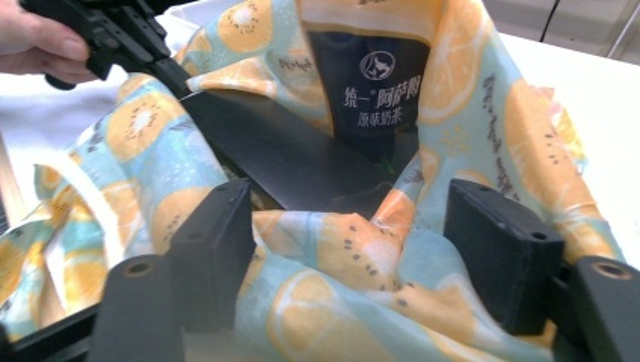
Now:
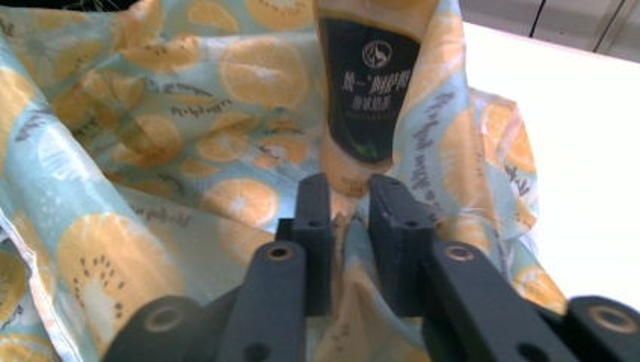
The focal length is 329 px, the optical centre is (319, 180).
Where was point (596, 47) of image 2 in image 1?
[608, 53]
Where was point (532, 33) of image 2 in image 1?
[542, 39]
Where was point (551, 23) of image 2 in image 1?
[562, 29]
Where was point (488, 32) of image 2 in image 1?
[502, 38]
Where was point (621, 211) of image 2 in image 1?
out of view
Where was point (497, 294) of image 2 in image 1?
on the gripper
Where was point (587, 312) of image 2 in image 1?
on the gripper
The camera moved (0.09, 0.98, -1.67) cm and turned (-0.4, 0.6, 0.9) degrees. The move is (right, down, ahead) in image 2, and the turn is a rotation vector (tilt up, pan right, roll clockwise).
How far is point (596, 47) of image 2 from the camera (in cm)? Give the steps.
Match in image 1: (608, 53)
Lens distortion: small
Without the rotation = (608, 53) rotated by (0.4, -0.6, -0.9) degrees = (601, 47)
Parallax in x = 601 - 596 = 5 px, too small to triangulate
Depth by eye ≈ 119.7 cm
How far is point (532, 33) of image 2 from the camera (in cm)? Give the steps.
Match in image 1: (542, 39)
Lens distortion: small
Without the rotation = (542, 39) rotated by (0.4, -0.6, -0.9) degrees = (535, 34)
Parallax in x = 535 - 532 = 3 px, too small to triangulate
Depth by eye ≈ 129.3 cm
